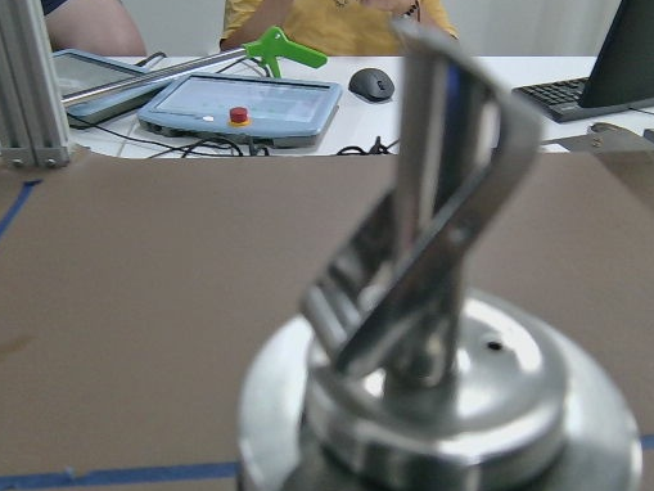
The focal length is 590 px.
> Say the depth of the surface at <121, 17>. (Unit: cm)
About 139.0cm from the camera.
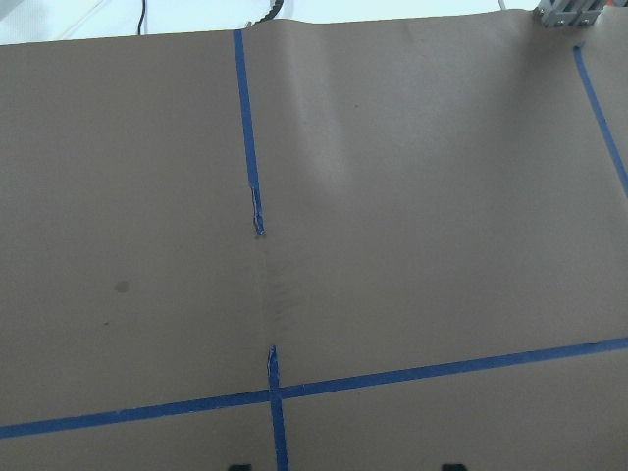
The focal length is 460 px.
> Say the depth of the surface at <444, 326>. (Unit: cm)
About 43.3cm from the camera.
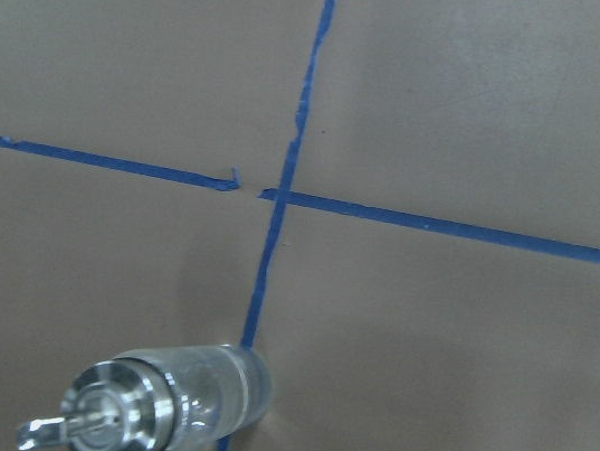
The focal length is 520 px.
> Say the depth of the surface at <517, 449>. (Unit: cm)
About 34.6cm from the camera.
